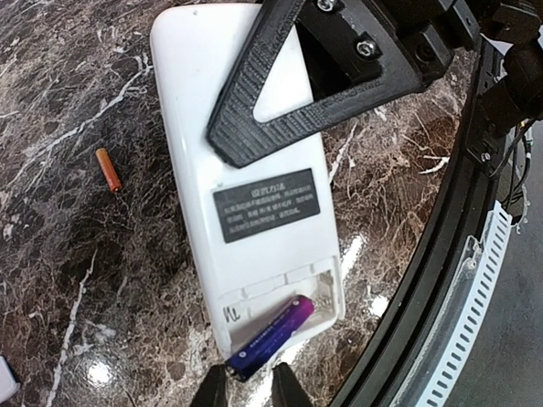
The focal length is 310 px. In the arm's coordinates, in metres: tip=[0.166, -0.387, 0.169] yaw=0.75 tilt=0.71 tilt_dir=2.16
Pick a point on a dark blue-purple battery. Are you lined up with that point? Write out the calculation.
Dark blue-purple battery: at (255, 354)
Spot straight below the gripper: (223, 329)
Gap right in the picture ≈ 0.003 m
Gap up in the picture ≈ 0.006 m (measured in the arm's xy plane; from this camera angle, the point appears below the landing spot)
Picture right, in the arm's axes = (cos(yaw), sin(yaw)) = (cos(0.75), sin(0.75)) = (0.732, 0.682)
Picture up, in the arm's axes = (-sin(yaw), cos(yaw)) = (-0.682, 0.732)
Move = gap right · picture right + gap up · picture up = 0.003 · (0.732, 0.682) + 0.006 · (-0.682, 0.732) = (-0.002, 0.006) m
New position = tip + move = (0.166, -0.387) + (-0.002, 0.006) = (0.164, -0.381) m
Distance to move = √((-0.002)² + 0.006²) = 0.006 m
Lined up (within 0.02 m)? 0.006 < 0.02, so yes
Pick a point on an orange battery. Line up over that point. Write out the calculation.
Orange battery: at (115, 185)
Spot straight below the gripper: (223, 329)
Gap right in the picture ≈ -0.093 m
Gap up in the picture ≈ 0.118 m
Picture right, in the arm's axes = (cos(yaw), sin(yaw)) = (cos(0.75), sin(0.75)) = (0.732, 0.682)
Picture up, in the arm's axes = (-sin(yaw), cos(yaw)) = (-0.682, 0.732)
Move = gap right · picture right + gap up · picture up = -0.093 · (0.732, 0.682) + 0.118 · (-0.682, 0.732) = (-0.149, 0.023) m
New position = tip + move = (0.166, -0.387) + (-0.149, 0.023) = (0.017, -0.364) m
Distance to move = √((-0.149)² + 0.023²) = 0.151 m
Lined up before moving (within 0.02 m)? 0.151 ≥ 0.02, so no
